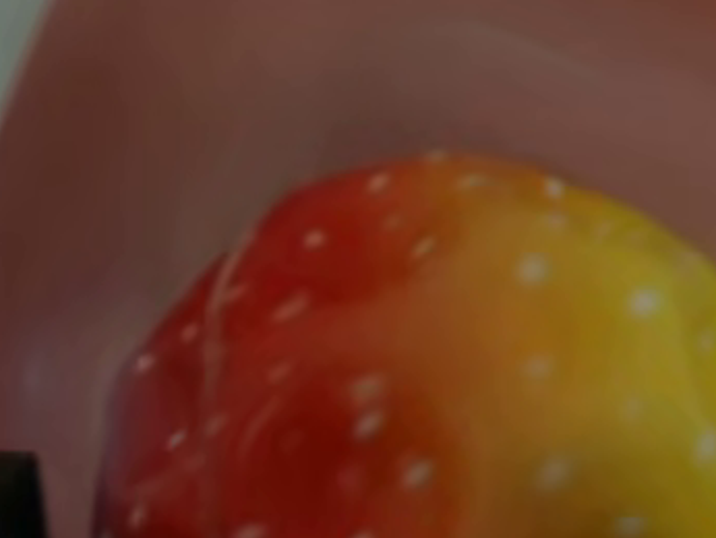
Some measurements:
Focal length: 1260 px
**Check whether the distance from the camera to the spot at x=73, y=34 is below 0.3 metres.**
yep

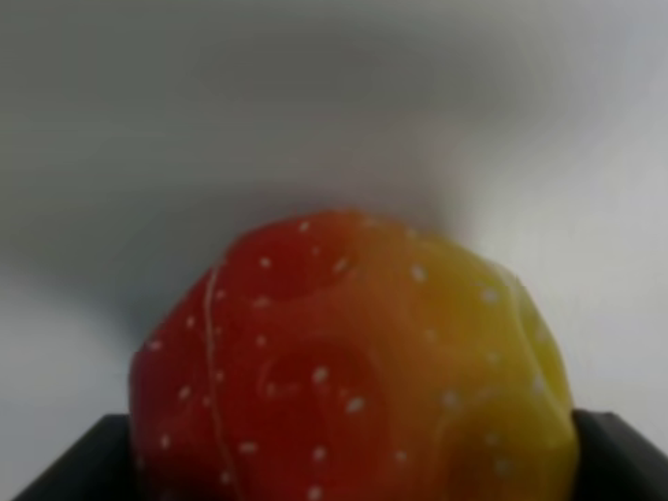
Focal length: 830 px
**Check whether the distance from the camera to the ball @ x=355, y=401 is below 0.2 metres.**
yep

